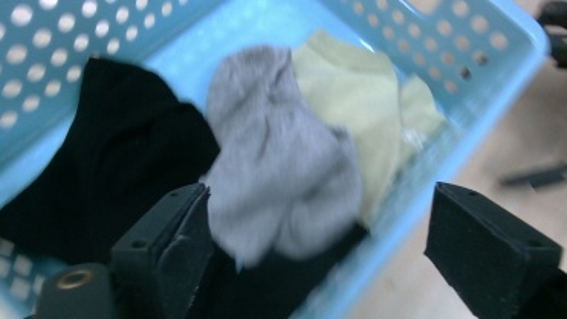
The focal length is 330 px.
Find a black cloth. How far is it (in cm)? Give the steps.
Position in the image: (139, 148)
Edges: (48, 253), (167, 89)
Apparent size = sqrt((167 - 48)^2 + (253 - 89)^2) = 203 px
Real size: about 11.7 cm
Distance from the camera = focal length * real size / apparent size = 330 * 11.7 / 203 = 19.0 cm
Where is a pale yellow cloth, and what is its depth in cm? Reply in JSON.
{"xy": [347, 78], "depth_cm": 23.6}
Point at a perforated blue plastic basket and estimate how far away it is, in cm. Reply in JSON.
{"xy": [469, 45], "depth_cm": 20.9}
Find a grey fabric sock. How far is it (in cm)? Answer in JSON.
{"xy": [283, 179], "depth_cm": 18.6}
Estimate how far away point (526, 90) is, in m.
0.27
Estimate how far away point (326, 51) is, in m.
0.25
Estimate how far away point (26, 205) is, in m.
0.17
